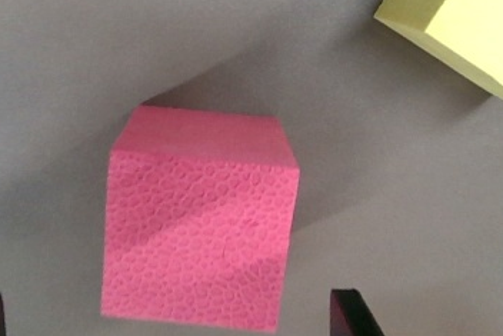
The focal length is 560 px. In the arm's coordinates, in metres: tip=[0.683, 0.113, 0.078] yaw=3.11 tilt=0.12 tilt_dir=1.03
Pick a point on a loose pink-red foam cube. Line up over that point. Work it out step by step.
Loose pink-red foam cube: pixel (197, 219)
Going straight down, the gripper lands at: (174, 271)
Error right in the picture ≈ 0.008 m
Error up in the picture ≈ 0.018 m
Picture right, in the arm's axes = (cos(yaw), sin(yaw)) = (cos(3.11), sin(3.11)) = (-1.000, 0.032)
Picture up, in the arm's axes = (-sin(yaw), cos(yaw)) = (-0.032, -1.000)
Move = error right * picture right + error up * picture up = 0.008 * (-1.000, 0.032) + 0.018 * (-0.032, -1.000) = (-0.009, -0.018) m
New position = tip + move = (0.683, 0.113) + (-0.009, -0.018) = (0.674, 0.095) m
Distance to move = sqrt((-0.009)^2 + (-0.018)^2) = 0.02012 m
Lined up already (within 0.02 m)? 0.02012 >= 0.02, so no
